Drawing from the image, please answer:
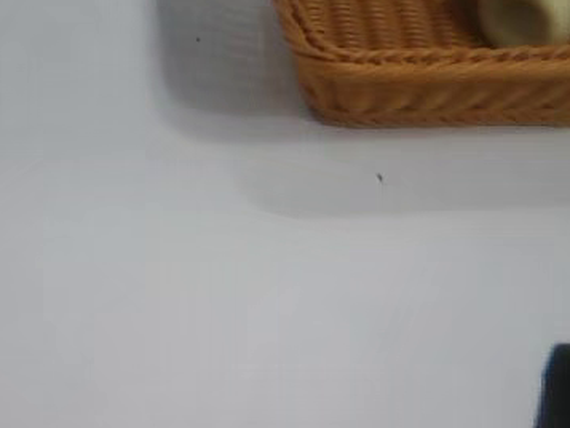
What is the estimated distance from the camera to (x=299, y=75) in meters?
0.416

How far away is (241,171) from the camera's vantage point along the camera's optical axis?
1.365 ft

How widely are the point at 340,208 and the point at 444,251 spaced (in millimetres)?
55

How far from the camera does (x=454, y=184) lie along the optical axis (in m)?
0.431

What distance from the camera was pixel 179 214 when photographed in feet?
1.297

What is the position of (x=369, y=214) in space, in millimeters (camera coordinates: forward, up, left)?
(411, 0, -42)

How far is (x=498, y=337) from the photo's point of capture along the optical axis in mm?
381

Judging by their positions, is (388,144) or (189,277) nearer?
(189,277)

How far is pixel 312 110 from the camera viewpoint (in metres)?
0.443

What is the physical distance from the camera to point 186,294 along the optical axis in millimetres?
370

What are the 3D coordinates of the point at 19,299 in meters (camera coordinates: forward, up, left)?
(0.356, -0.037, 0.115)

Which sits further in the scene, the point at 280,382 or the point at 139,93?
the point at 139,93

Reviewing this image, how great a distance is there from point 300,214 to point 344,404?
0.325ft

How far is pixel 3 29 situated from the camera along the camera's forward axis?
0.452m

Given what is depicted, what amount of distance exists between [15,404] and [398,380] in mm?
161

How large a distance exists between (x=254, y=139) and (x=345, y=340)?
0.400 ft

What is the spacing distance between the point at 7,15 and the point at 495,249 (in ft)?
0.963

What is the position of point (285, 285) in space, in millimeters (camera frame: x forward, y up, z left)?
(381, -33, 0)

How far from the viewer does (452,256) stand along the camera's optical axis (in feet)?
1.326

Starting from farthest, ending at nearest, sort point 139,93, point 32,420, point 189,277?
point 139,93 → point 189,277 → point 32,420

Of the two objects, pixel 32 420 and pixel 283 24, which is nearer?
pixel 32 420

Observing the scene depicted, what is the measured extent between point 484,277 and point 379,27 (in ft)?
0.553

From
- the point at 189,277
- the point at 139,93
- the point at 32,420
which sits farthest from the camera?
the point at 139,93
